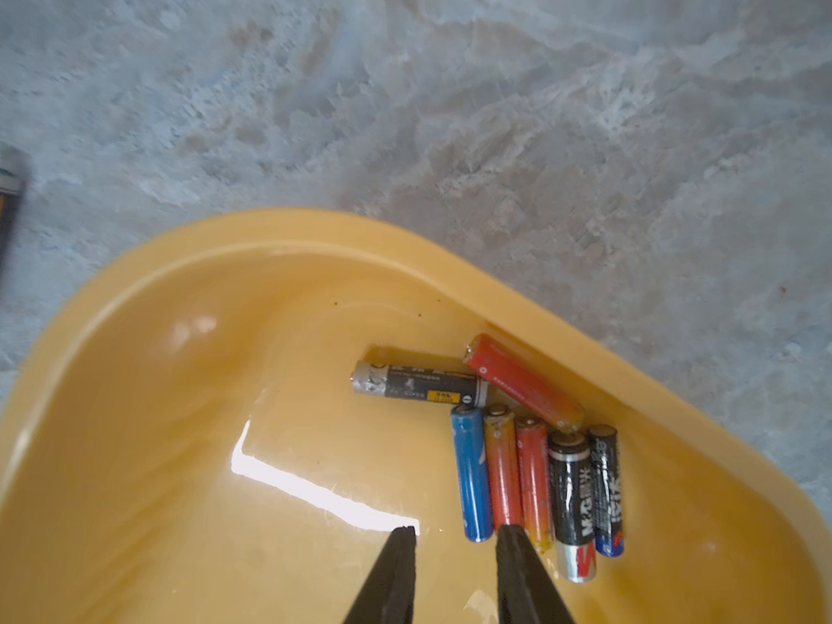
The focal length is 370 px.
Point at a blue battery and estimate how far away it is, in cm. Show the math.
Location: (467, 416)
Opposite edges: (465, 405), (479, 542)
Size in pixels = √((479 - 465)² + (542 - 405)²) = 138 px
Real size ≈ 4.5 cm
Distance = focal length × real size / size in pixels = 370 × 4.5 / 138 = 12.1 cm
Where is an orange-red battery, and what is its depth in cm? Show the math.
Location: (489, 359)
Opposite edges: (469, 344), (579, 426)
Size in pixels = √((579 - 469)² + (426 - 344)²) = 137 px
Real size ≈ 4.5 cm
Distance = focal length × real size / size in pixels = 370 × 4.5 / 137 = 12.2 cm
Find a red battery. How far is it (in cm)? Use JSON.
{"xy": [533, 453], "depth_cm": 12.3}
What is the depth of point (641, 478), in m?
0.136
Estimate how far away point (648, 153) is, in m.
0.125
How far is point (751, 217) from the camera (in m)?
0.130
